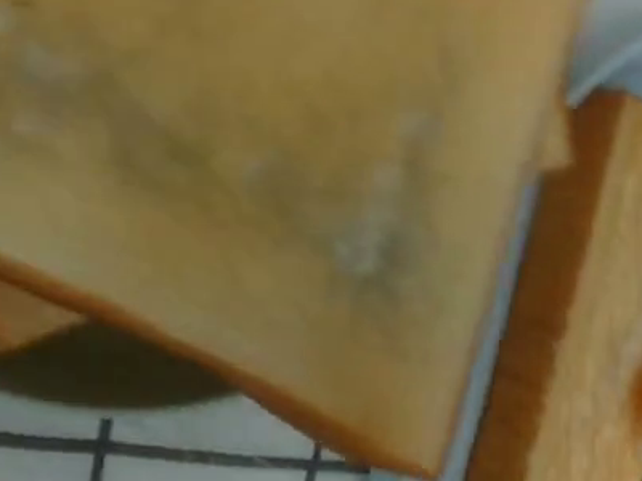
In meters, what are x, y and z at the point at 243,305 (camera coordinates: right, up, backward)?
(-0.010, -0.009, -0.191)

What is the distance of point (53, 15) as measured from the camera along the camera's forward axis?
7.12 inches

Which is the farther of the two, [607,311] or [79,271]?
[607,311]

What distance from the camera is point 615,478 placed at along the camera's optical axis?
1.012 feet

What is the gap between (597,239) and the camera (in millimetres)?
292

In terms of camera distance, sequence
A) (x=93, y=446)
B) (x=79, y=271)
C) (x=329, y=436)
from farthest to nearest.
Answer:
(x=93, y=446) > (x=329, y=436) > (x=79, y=271)

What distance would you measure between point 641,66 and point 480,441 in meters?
0.084

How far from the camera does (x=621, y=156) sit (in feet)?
0.960

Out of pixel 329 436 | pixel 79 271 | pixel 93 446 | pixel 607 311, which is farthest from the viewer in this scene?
pixel 607 311

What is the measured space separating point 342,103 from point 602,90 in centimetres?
10.5

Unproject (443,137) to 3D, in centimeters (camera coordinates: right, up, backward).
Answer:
(1.8, 1.5, -21.6)

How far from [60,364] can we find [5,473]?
1.10 inches

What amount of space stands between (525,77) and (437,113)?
1.9 cm

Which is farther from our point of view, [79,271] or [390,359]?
[390,359]

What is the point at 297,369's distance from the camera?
0.198 meters

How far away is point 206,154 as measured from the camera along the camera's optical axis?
0.191 metres

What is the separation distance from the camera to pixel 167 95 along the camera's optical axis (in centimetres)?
19.0

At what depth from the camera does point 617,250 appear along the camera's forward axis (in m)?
0.297

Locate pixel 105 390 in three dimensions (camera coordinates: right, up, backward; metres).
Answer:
(-0.032, -0.022, -0.214)

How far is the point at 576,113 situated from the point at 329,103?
106 mm

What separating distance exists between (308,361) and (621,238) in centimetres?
11.7

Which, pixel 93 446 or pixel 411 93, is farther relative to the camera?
pixel 93 446

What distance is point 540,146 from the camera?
23.2cm
